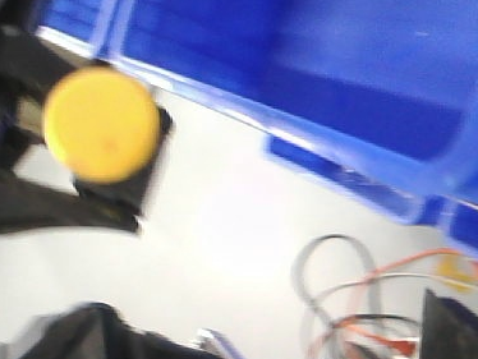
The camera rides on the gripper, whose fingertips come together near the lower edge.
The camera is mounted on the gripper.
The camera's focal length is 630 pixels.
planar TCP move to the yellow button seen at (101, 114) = 0.05 meters to the left / 0.02 meters up.
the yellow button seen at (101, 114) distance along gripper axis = 0.11 meters.
